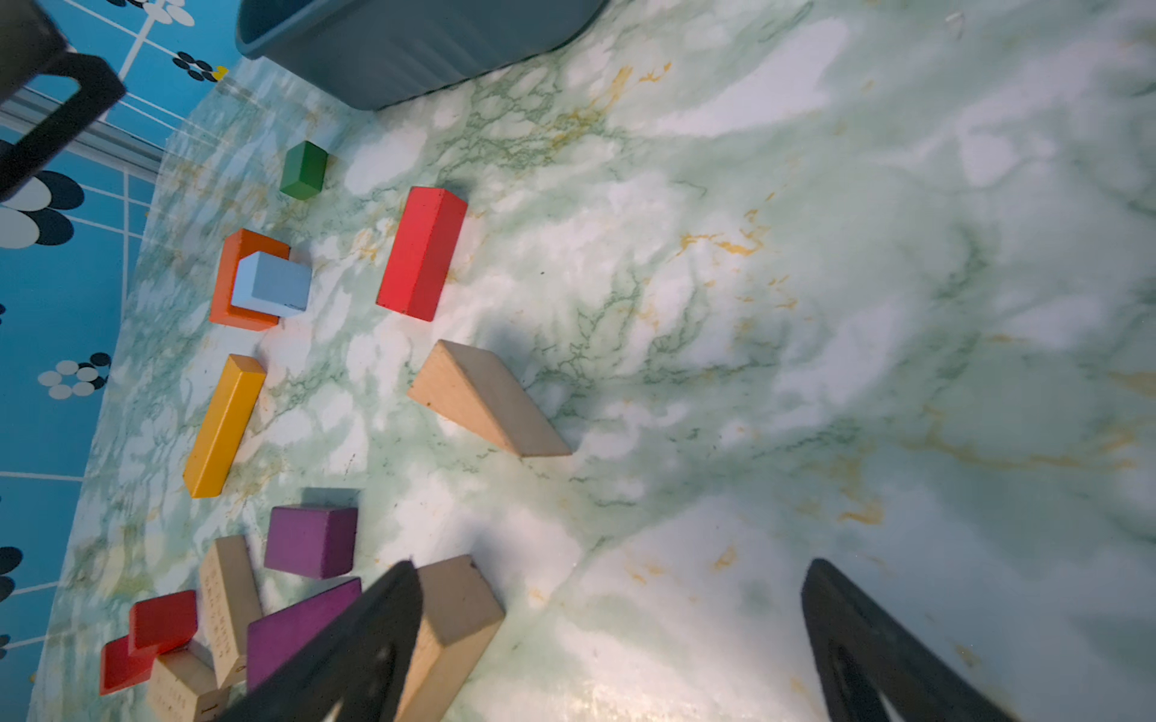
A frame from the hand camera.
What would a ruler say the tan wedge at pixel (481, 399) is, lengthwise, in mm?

~57 mm

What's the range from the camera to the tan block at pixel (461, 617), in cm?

~13.7 cm

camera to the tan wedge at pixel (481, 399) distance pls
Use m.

~0.135 m

